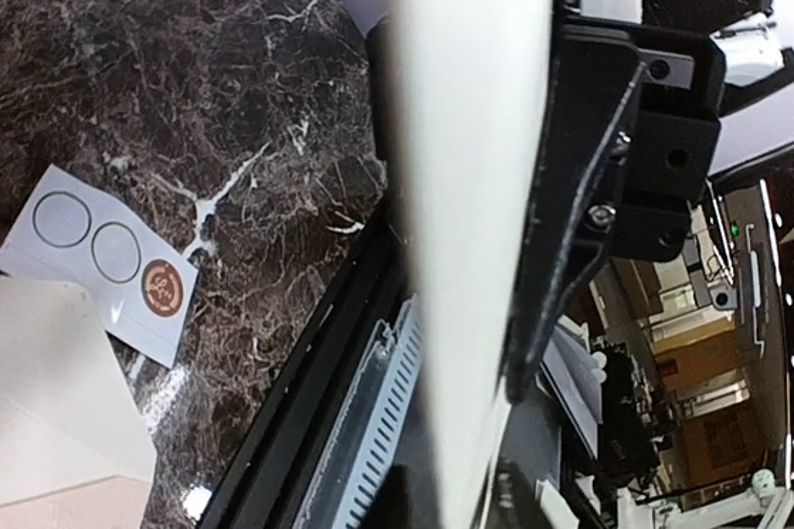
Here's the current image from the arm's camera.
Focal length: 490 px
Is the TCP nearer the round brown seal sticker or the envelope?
closer: the envelope
